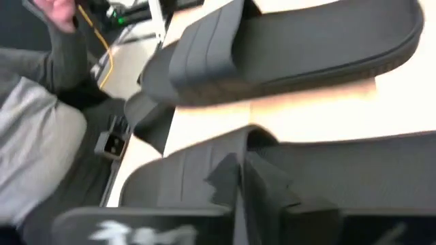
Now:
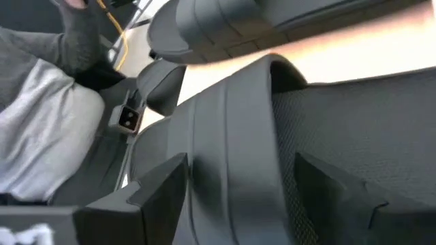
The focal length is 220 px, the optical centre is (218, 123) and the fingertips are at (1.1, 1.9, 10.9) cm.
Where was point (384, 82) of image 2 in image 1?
[335, 147]
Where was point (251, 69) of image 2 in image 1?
[232, 136]
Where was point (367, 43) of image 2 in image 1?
[328, 105]
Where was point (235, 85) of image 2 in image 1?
[220, 147]
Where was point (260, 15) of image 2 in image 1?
[240, 77]
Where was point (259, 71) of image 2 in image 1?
[238, 140]
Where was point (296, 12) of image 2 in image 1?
[270, 76]
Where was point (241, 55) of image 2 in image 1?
[223, 103]
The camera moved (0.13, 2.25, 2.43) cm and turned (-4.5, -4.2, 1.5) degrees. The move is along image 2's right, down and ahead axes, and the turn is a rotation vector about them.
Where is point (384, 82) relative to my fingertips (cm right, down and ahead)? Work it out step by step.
In image 1: (335, 147)
Lens distortion: small
Corrected for the turn = (335, 147) rotated by (4.5, 4.2, -1.5) degrees = (356, 127)
Parallax in y = 127 − 82 = 45 px
Pixels from centre = 127 − 123 = 4 px
Depth = (focal length × move down − pixels from centre × move ahead) / parallax = (220 × 2.25 − 4 × 2.43) / 45 = (495 − 9.72) / 45 = 485.28 / 45 = 10.8 cm
Right of the camera = (x − centre x) × depth / focal length = (384 − 218) × 10.8 / 220 = 8.1 cm
Down from the camera = (y − centre y) × depth / focal length = (82 − 123) × 10.8 / 220 = -2.0 cm
Offset = (right, down, depth) − fingertips = (8.1, -2.0, 10.8) − (1.1, 1.9, 10.9) = (7.0, -3.9, -0.1) cm
Is that point where the fingertips would close? no
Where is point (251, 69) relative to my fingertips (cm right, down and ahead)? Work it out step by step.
In image 1: (232, 136)
Lens distortion: small
Corrected for the turn = (232, 136) rotated by (4.5, 4.2, -1.5) degrees = (248, 118)
Parallax in y = 118 − 69 = 49 px
Pixels from centre = 118 − 123 = -5 px
Depth = (focal length × move down − pixels from centre × move ahead) / parallax = (220 × 2.25 − (-5) × 2.43) / 49 = (495 − (-12.15)) / 49 = 507.15 / 49 = 10.3 cm
Right of the camera = (x − centre x) × depth / focal length = (251 − 218) × 10.3 / 220 = 1.5 cm
Down from the camera = (y − centre y) × depth / focal length = (69 − 123) × 10.3 / 220 = -2.5 cm
Offset = (right, down, depth) − fingertips = (1.5, -2.5, 10.3) − (1.1, 1.9, 10.9) = (0.4, -4.4, -0.6) cm
Is that point where the fingertips would close? no
